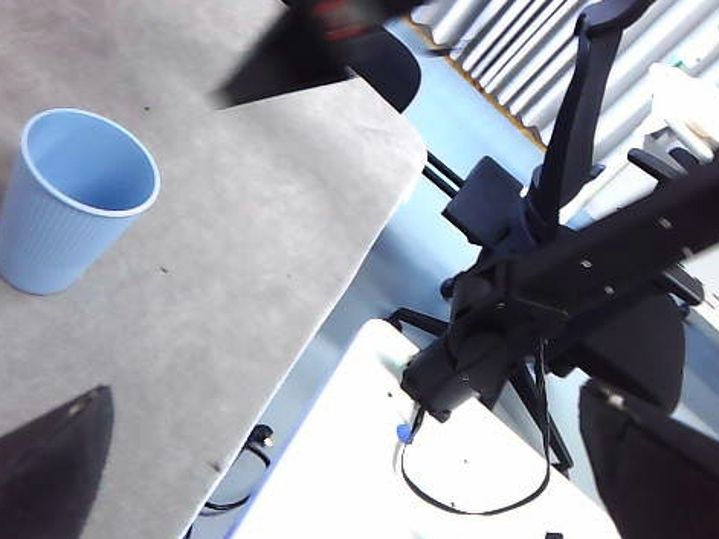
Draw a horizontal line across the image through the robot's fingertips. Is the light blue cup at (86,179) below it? No.
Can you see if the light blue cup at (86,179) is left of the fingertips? Yes.
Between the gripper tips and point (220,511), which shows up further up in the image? The gripper tips.
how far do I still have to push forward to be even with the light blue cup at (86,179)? About 0.334 metres.
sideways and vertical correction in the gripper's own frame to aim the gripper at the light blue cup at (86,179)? Left by 0.172 metres, down by 0.036 metres.
